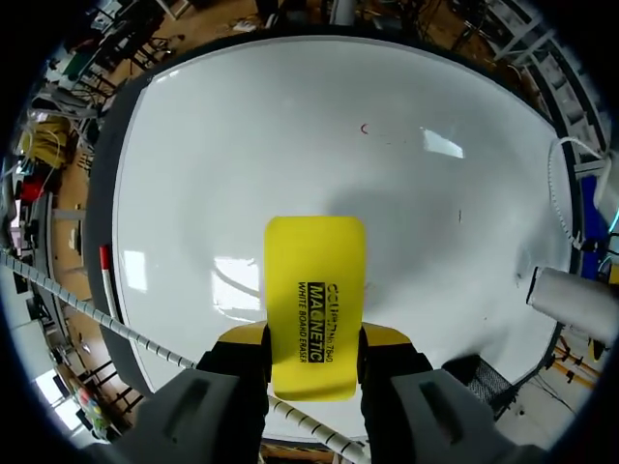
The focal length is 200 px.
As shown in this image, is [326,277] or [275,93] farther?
[275,93]

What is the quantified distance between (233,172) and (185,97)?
5.98 inches

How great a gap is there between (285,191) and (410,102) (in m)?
0.17

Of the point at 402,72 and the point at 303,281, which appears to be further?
the point at 402,72

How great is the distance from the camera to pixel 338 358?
8.7cm

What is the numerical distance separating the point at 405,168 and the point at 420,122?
62mm

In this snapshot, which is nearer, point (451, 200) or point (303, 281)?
point (303, 281)

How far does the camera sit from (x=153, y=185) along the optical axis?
0.19 m

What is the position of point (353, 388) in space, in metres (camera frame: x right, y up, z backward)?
(0.021, -0.080, -0.084)

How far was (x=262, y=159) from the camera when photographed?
180 mm

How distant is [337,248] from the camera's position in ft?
0.31

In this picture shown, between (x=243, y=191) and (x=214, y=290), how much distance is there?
10.4 cm

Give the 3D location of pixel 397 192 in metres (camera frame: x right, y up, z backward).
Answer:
(0.077, 0.041, -0.177)

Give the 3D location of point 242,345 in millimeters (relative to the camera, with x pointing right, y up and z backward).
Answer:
(-30, -46, -73)

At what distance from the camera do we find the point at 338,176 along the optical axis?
0.18m

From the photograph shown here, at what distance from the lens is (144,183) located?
0.611ft

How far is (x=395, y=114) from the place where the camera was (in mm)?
173

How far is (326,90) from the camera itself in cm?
17.5

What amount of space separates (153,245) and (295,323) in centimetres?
21.0

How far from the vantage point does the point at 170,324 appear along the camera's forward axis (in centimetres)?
19.1

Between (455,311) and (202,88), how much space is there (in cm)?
40.7
